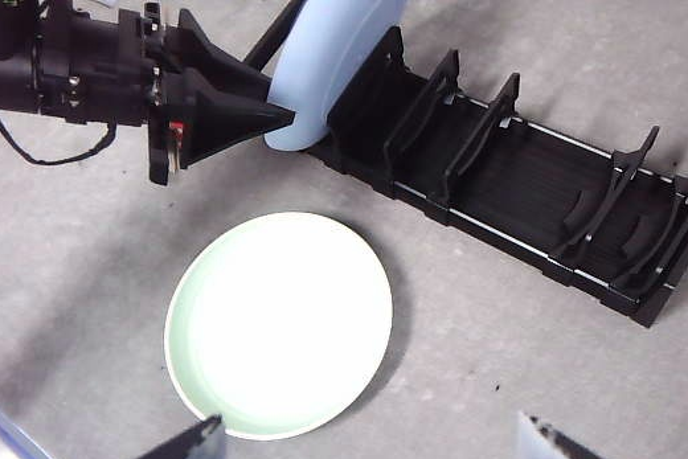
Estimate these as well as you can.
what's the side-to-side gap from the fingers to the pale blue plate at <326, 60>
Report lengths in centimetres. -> For the pale blue plate at <326, 60>: 4.1 centimetres left.
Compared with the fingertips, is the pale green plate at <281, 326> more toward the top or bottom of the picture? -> The pale green plate at <281, 326> is closer to the top edge than the fingertips.
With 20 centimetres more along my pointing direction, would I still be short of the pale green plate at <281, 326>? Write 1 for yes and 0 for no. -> 1
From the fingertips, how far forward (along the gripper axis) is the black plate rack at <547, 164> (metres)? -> That'd be 0.408 metres.
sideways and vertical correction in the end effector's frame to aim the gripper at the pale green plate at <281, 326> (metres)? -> Aligning the claw with the pale green plate at <281, 326> in the gripper frame takes 0.089 metres left and 0.125 metres down.
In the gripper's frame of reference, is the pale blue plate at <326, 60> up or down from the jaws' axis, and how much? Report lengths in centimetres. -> The up/down offset of the pale blue plate at <326, 60> from the tool axis, in the tool frame, is 8.8 centimetres up.
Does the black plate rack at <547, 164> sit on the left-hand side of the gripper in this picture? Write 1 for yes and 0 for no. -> 0
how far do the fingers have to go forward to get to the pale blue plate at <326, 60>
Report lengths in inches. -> 13.9 inches or so.
